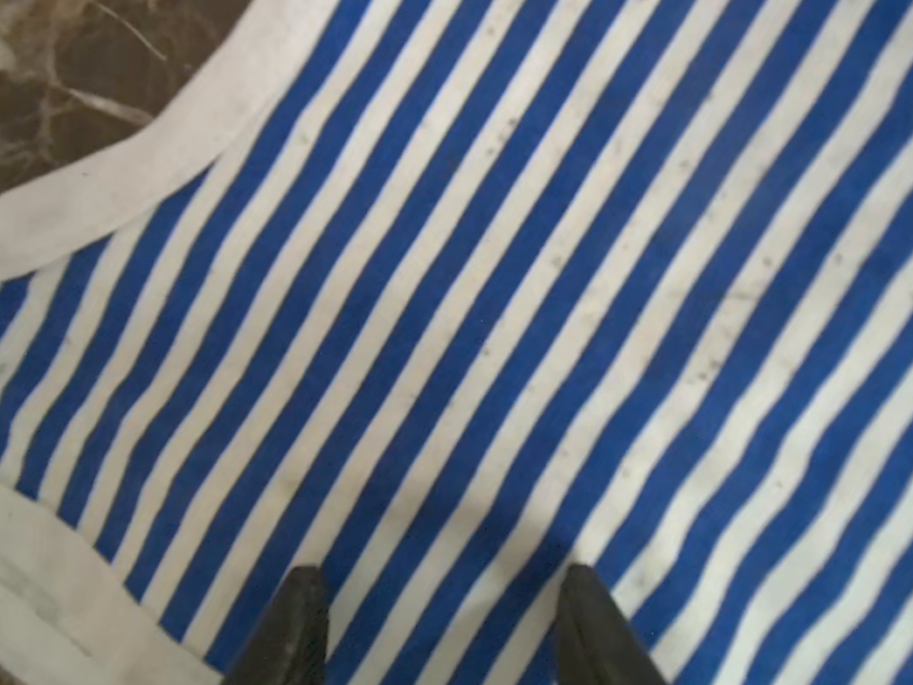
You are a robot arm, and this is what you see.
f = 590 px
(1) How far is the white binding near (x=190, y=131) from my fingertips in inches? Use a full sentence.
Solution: The Euclidean distance from the gripper fingertips to the white binding near (x=190, y=131) is 3.4 inches.
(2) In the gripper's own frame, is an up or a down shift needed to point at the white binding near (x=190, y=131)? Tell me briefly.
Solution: Move the gripper up.
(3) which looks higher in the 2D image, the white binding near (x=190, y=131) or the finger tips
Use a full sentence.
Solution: In the 2D image, the white binding near (x=190, y=131) appears higher than the finger tips.
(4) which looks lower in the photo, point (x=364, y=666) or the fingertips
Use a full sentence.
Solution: In the photo, point (x=364, y=666) appears lower than the fingertips.
